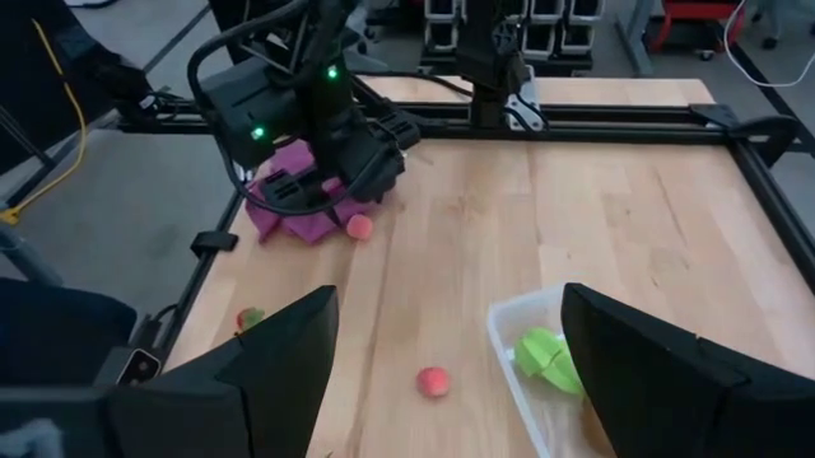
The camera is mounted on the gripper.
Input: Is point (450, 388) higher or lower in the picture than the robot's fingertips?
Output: lower
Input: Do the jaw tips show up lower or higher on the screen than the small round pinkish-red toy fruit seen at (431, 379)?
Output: higher
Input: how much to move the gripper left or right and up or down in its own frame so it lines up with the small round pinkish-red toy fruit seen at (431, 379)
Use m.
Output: right: 0.011, down: 0.224
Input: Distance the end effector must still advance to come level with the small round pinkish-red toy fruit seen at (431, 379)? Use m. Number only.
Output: 0.234
